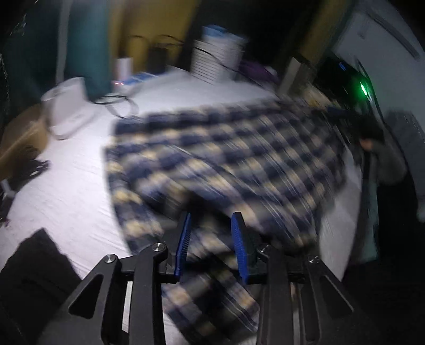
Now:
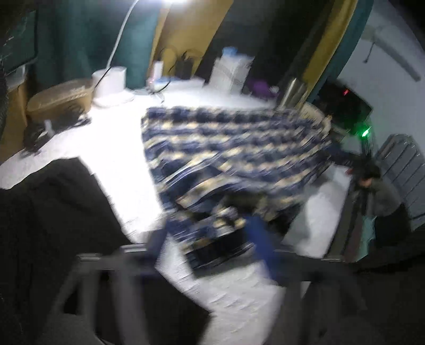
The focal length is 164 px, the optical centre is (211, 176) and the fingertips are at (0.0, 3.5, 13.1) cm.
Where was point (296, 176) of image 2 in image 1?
[306, 198]
